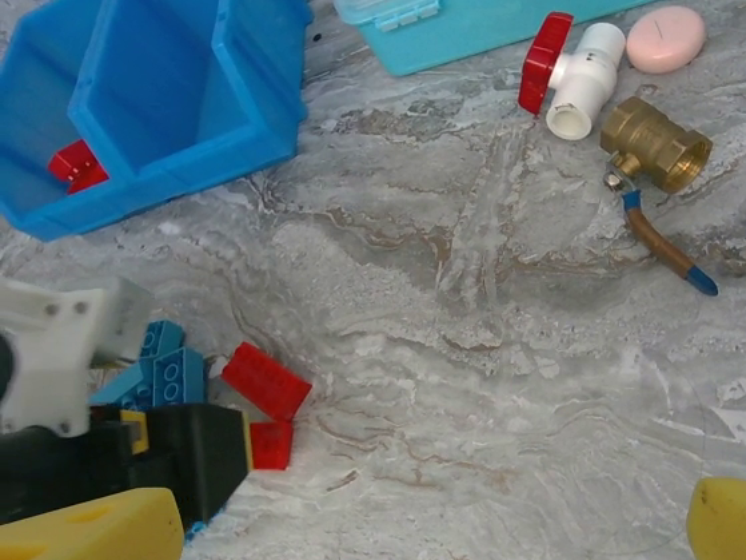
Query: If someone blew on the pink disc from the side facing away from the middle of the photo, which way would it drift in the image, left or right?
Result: Left.
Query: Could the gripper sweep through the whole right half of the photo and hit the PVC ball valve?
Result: Yes.
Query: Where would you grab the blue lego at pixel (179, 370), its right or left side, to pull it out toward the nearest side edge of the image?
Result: Left.
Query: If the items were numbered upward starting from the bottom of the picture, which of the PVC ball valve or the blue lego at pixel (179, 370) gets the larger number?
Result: The PVC ball valve.
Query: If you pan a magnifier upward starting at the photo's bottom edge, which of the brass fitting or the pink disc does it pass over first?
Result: The brass fitting.
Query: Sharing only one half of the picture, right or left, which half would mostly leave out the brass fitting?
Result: Left.
